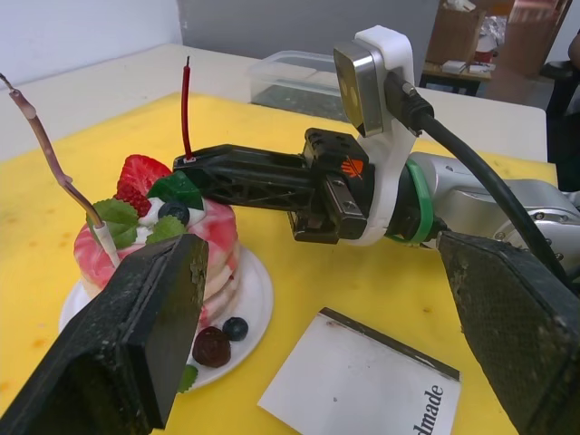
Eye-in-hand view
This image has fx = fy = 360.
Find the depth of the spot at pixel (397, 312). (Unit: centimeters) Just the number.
23.2

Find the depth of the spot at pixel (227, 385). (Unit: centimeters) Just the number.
19.1

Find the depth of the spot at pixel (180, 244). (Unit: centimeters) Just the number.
8.4

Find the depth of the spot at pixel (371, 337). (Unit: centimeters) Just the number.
21.5

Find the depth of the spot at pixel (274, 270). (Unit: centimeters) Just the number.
25.5

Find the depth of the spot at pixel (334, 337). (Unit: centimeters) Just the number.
21.3

